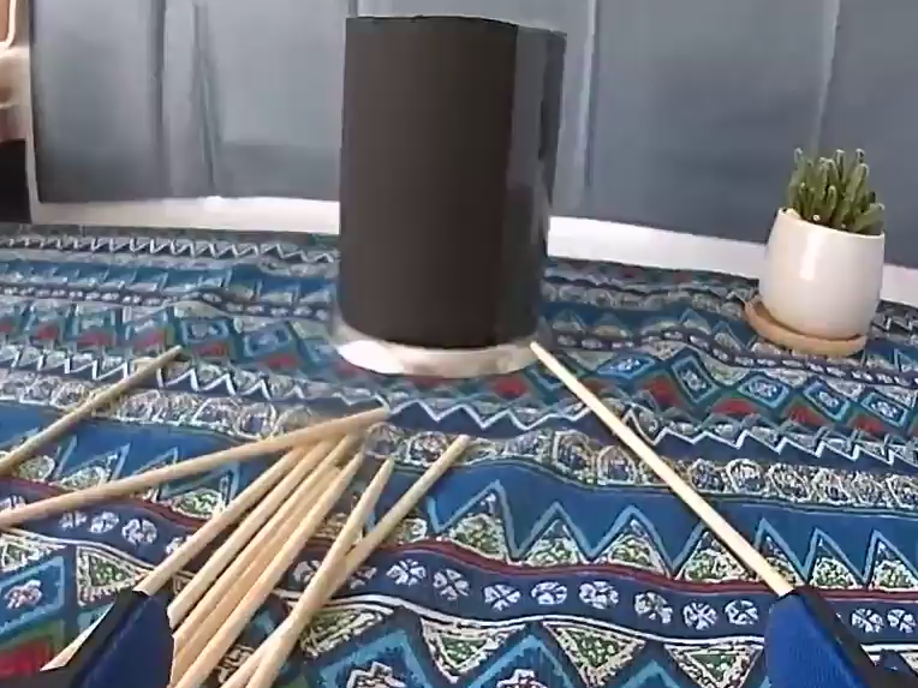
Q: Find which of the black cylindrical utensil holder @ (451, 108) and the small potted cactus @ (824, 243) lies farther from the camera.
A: The small potted cactus
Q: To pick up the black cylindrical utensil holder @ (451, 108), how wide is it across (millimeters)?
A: 98 mm
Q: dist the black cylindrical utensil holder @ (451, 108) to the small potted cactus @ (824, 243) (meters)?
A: 0.23 m
